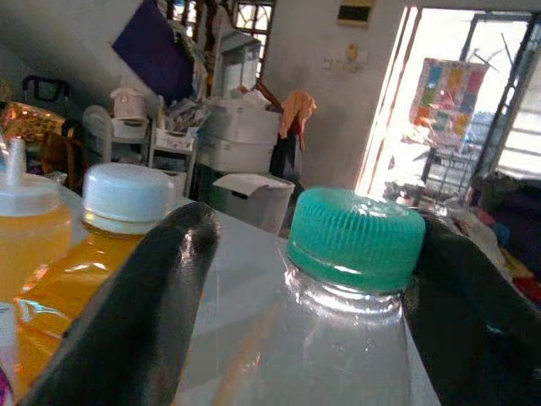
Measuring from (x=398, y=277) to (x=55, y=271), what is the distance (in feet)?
0.376

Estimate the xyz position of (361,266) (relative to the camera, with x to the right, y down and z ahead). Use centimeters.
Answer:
(2.0, 1.5, 7.6)

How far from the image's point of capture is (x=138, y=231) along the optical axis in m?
0.119

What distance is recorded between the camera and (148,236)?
74 mm

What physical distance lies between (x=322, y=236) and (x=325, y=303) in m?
0.018

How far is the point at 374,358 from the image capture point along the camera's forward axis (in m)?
0.085

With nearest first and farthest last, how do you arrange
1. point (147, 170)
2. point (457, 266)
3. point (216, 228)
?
point (457, 266) < point (216, 228) < point (147, 170)

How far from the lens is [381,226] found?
0.075 meters

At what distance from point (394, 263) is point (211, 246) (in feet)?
0.142

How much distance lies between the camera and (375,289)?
0.256ft

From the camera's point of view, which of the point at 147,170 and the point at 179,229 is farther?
the point at 147,170

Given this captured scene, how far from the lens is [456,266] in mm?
67

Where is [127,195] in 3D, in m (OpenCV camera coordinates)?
(-0.048, -0.001, 0.116)

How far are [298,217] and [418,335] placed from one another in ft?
0.133

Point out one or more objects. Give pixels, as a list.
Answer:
- green-capped clear bottle [355,255]

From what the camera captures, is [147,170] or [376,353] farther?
[147,170]

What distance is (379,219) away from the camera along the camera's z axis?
0.075m

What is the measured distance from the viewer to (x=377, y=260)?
2.95 inches
